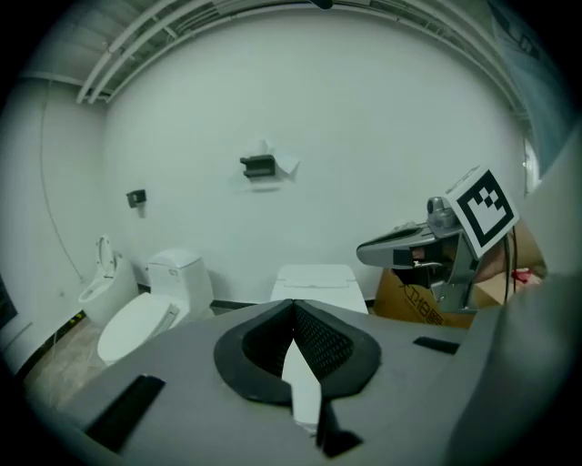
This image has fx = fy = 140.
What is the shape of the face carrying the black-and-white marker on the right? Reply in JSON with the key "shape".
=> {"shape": "square"}
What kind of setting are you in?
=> You are in a white-walled room with toilets, like a bathroom or a mock-up of one.
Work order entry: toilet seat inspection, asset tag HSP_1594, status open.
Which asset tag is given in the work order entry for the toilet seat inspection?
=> The asset tag is HSP_1594.
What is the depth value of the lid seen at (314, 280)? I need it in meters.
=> ~0.641 m
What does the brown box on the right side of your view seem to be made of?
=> Cardboard
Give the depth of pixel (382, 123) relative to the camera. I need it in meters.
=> ~0.583 m
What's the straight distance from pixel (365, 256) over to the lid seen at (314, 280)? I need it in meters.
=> ~0.522 m
